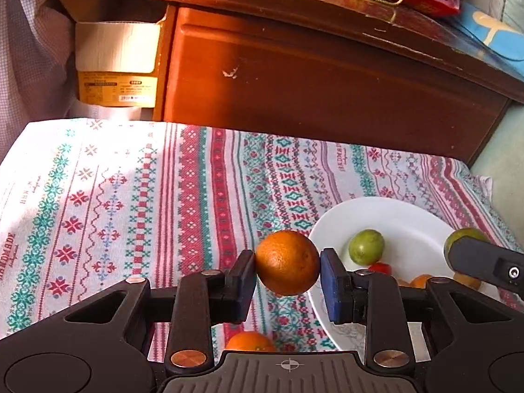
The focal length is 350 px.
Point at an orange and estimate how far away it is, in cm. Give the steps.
Position in the image: (289, 265)
Opposite edges: (287, 230), (287, 295)
Apparent size = 295 − 230 = 65 px
Physical size ≈ 2.8 cm
Depth = focal length × physical size / apparent size = 350 × 2.8 / 65 = 15.1 cm
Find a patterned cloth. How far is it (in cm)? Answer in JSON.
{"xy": [87, 204], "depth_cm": 25.1}
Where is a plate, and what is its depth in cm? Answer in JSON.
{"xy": [415, 234], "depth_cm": 33.7}
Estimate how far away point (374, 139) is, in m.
0.425
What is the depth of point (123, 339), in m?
0.063
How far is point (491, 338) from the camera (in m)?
0.060
